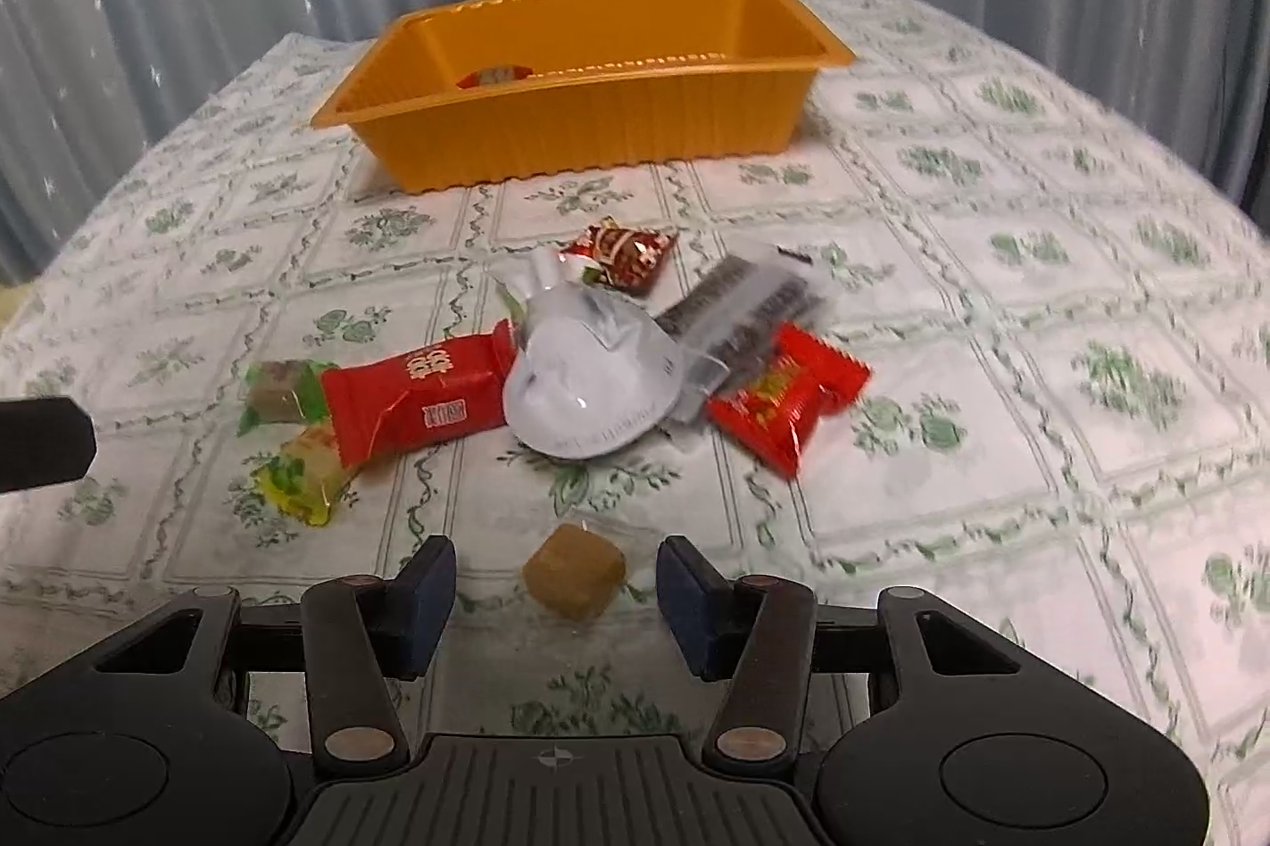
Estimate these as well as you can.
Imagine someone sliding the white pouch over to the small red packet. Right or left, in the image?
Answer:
right
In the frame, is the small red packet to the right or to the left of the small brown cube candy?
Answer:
right
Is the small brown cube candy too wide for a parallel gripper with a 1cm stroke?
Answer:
Yes.
